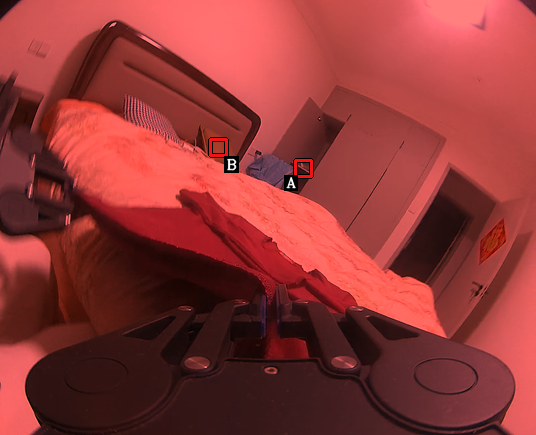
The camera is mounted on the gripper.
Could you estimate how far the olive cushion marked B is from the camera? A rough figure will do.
2.0 m

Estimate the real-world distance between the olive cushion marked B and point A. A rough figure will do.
1.8 m

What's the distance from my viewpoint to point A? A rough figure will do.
3.5 m

